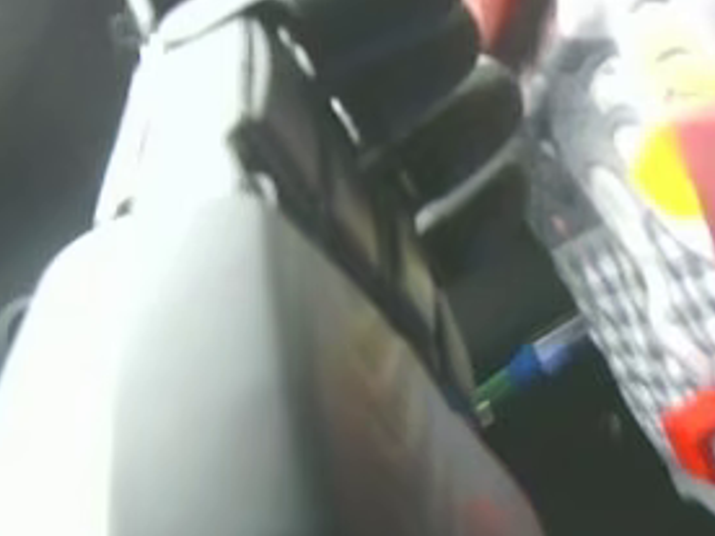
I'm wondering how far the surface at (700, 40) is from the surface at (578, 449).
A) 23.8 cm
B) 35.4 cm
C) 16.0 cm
B

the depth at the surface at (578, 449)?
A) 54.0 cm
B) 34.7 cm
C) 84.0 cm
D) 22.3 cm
A

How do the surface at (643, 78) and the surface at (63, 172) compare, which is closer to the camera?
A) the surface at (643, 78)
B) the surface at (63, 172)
A

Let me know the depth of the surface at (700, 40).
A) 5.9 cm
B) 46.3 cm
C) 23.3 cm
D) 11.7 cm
C

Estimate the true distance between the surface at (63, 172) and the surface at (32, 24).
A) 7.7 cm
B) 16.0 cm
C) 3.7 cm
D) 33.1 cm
A

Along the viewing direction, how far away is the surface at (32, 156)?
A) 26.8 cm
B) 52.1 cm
B

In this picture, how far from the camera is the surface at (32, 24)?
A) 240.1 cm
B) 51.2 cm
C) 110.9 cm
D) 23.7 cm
B

